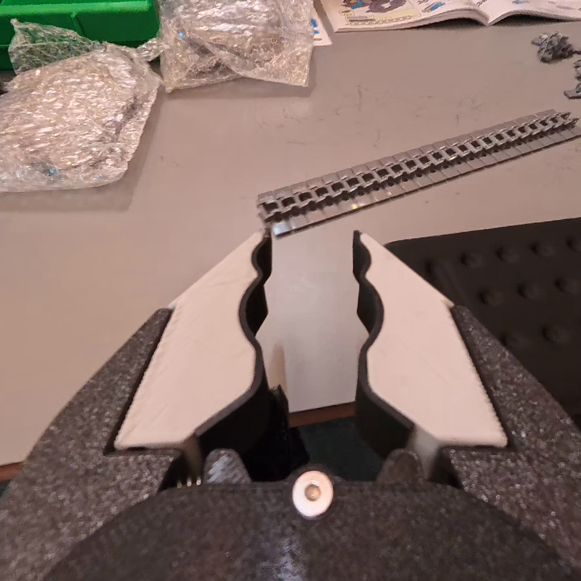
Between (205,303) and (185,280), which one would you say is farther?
(185,280)

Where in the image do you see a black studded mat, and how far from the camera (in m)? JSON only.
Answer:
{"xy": [577, 301], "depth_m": 0.166}

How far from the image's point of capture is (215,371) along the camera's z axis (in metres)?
0.078

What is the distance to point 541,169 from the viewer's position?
245mm

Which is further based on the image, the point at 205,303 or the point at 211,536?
the point at 205,303

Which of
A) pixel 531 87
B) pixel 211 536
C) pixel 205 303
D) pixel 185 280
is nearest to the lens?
pixel 211 536

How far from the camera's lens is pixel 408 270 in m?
0.105

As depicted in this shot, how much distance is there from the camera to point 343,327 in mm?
187

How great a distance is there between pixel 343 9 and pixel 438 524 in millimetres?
505

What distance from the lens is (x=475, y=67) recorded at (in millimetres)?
325

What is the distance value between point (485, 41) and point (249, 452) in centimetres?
46.3

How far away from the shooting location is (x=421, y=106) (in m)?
0.292

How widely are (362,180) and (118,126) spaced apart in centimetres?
18.0

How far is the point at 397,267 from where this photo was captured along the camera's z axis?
4.21 inches

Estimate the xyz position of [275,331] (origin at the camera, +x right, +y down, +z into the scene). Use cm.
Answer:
(-0.6, 2.0, 18.8)

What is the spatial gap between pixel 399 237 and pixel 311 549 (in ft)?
0.637

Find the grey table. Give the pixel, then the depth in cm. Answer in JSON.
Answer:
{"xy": [216, 129], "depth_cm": 28.0}

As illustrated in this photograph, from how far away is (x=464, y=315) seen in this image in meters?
0.088

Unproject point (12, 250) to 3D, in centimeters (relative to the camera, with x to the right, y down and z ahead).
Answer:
(-16.3, -2.6, 22.2)
